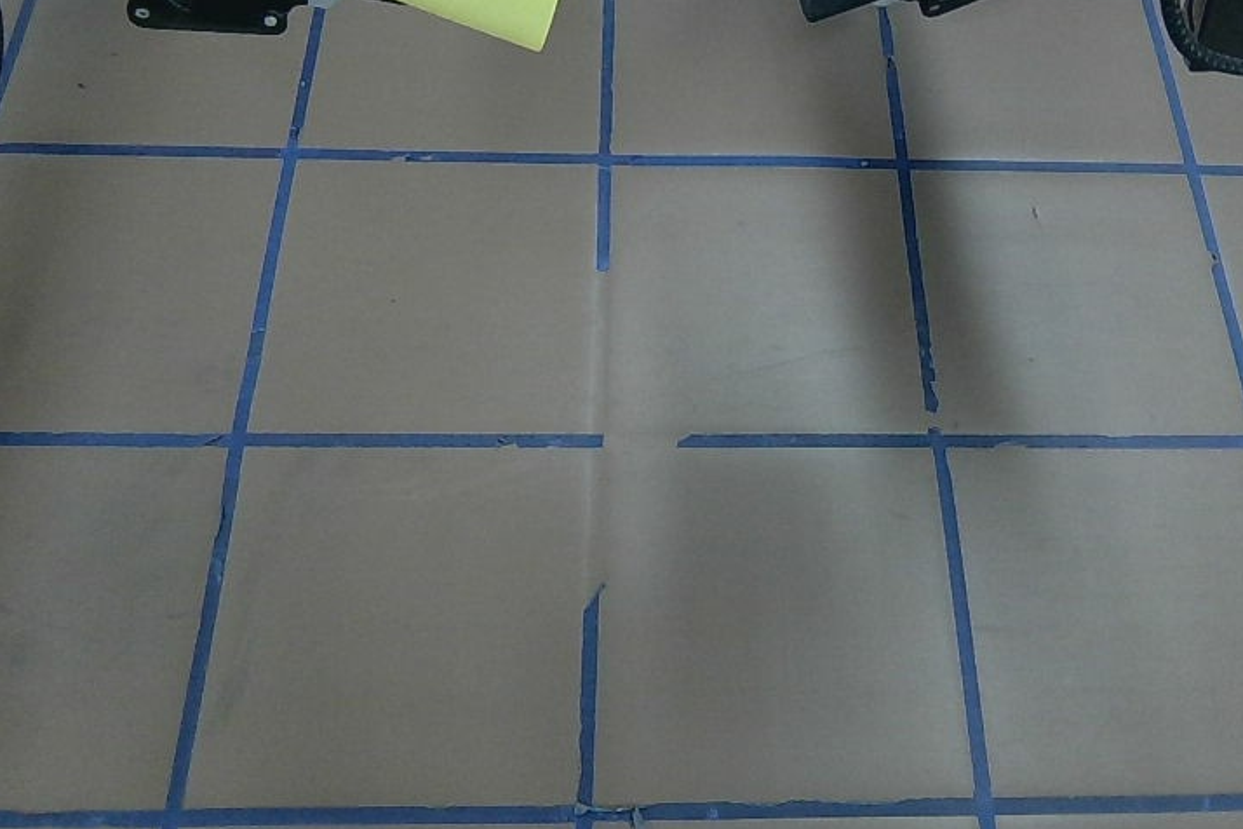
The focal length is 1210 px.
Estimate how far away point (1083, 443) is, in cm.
86.8
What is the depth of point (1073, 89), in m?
1.032
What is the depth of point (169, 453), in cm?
83.3
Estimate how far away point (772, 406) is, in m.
0.869
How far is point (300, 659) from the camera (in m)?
0.771
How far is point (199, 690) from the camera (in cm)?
76.0
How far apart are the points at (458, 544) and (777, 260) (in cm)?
31.6
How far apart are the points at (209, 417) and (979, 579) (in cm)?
54.1
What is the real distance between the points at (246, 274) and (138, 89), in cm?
20.4
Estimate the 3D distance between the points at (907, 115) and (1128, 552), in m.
0.383
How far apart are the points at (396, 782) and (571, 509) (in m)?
0.198
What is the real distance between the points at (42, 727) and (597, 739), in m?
0.339
